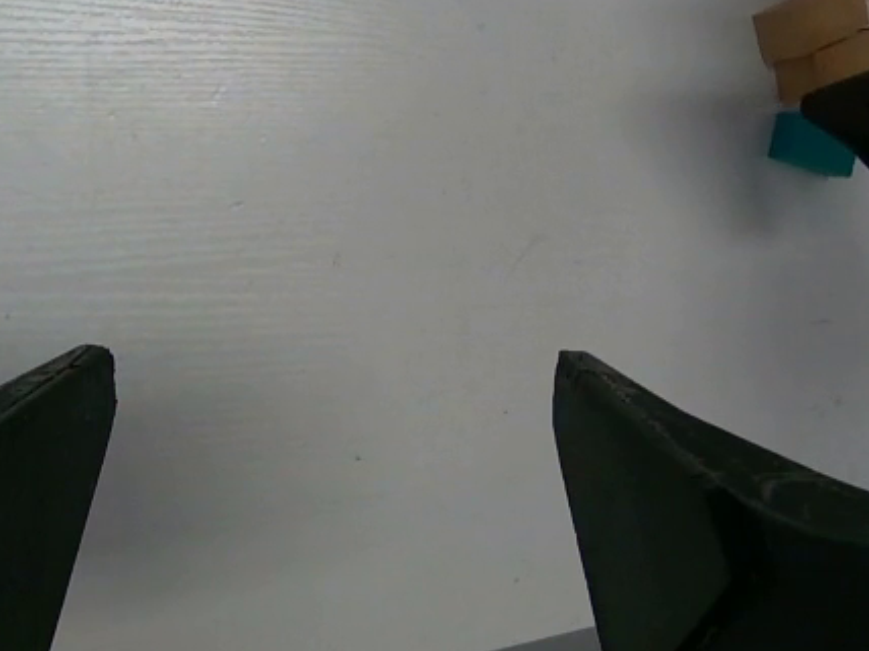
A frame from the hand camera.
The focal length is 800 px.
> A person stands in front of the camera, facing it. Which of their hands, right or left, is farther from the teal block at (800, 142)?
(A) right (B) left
(A) right
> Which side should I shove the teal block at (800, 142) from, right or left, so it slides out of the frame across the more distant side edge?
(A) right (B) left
(A) right
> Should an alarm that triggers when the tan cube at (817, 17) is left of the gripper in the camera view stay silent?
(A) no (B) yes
(B) yes
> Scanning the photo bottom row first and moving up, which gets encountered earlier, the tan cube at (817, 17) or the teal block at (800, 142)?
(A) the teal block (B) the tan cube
(A) the teal block
